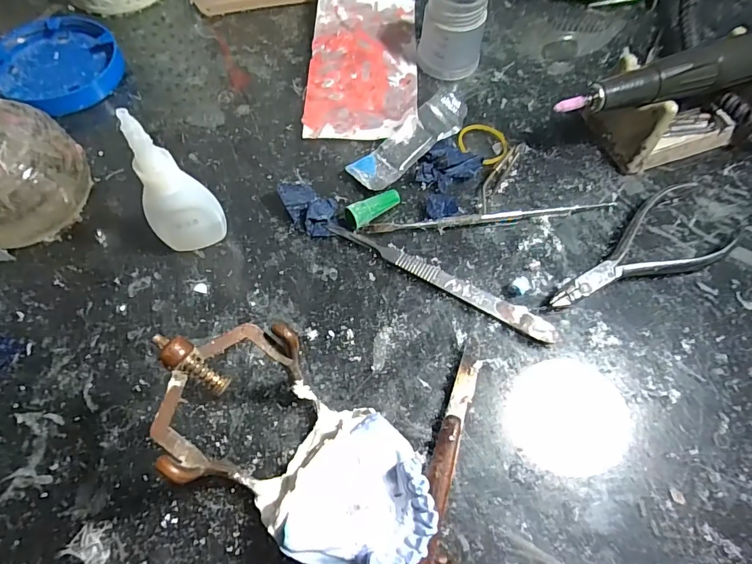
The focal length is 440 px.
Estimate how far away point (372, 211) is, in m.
0.249
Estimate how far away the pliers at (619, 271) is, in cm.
24.8
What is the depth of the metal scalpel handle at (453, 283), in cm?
24.3
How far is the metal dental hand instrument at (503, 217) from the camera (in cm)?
26.1
